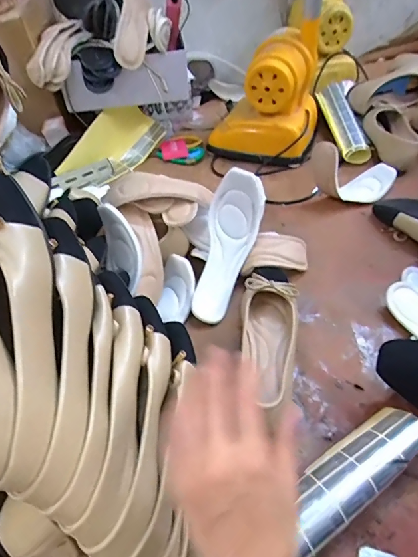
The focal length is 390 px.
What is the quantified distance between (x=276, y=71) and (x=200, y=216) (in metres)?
0.314

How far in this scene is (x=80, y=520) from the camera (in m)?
0.293

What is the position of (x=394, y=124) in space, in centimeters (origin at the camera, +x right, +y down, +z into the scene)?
(40.7, -33.8, 85.0)

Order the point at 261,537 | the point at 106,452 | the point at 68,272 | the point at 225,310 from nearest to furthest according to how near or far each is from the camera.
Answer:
the point at 261,537
the point at 106,452
the point at 68,272
the point at 225,310

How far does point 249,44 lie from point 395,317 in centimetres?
84.3

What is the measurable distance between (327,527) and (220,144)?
0.708 m

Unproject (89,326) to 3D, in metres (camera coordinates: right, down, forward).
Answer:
(-0.107, 0.042, 0.345)

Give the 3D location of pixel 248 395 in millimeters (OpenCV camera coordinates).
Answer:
(28, 82, 271)

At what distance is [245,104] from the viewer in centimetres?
79.7

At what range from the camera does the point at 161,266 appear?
0.569m

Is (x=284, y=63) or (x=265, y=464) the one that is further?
(x=284, y=63)

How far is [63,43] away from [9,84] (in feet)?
1.091

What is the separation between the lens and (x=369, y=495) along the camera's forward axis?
0.370 metres

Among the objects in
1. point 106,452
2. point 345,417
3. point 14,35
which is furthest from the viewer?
point 14,35

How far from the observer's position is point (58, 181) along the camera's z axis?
0.792 m

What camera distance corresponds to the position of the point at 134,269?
52.2 centimetres

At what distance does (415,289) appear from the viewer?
539 millimetres

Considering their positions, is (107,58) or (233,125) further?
(233,125)

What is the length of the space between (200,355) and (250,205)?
230 mm

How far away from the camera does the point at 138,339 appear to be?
14.89 inches

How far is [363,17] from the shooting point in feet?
3.572

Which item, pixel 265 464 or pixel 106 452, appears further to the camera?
pixel 106 452

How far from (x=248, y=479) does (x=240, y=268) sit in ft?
1.258
